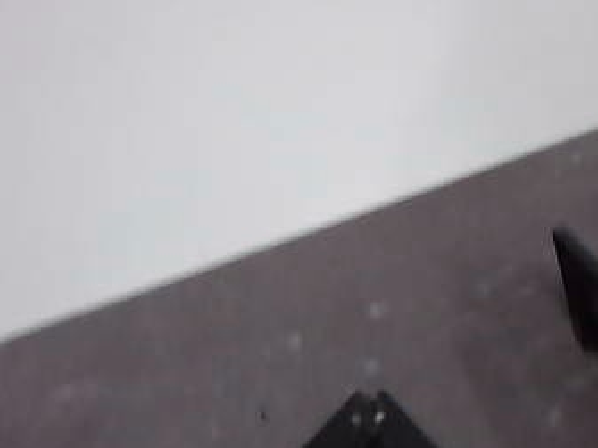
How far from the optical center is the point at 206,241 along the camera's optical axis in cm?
75.9

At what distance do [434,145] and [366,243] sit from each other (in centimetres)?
12.3

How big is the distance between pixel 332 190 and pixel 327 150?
0.04 metres

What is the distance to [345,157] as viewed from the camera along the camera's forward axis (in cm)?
74.2

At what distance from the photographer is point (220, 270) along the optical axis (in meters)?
0.75

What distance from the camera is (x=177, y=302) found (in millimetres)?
716

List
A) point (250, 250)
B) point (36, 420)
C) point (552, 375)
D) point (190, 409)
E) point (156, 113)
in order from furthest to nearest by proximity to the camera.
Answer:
point (250, 250)
point (156, 113)
point (36, 420)
point (190, 409)
point (552, 375)

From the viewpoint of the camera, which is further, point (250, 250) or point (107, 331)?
point (250, 250)

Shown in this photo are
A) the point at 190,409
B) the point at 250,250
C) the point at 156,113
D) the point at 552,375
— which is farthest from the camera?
the point at 250,250

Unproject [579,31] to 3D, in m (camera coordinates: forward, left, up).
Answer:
(0.719, -0.252, 0.174)

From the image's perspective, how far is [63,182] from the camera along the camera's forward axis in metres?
0.73

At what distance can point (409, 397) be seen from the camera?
47.9cm

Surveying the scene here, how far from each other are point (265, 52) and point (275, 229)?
162 mm

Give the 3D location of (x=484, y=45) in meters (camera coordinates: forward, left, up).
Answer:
(0.716, -0.165, 0.159)

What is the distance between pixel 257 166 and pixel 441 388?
32.6 cm

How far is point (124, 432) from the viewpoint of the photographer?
55.6cm

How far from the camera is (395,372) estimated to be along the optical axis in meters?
0.51

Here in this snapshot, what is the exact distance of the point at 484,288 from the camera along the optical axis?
562 millimetres

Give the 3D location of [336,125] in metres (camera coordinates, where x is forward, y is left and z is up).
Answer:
(0.730, -0.034, 0.088)

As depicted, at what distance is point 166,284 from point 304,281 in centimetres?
15.6

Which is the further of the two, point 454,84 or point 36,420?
point 454,84

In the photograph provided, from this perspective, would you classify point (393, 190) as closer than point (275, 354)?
No

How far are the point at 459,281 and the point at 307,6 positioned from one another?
273 millimetres
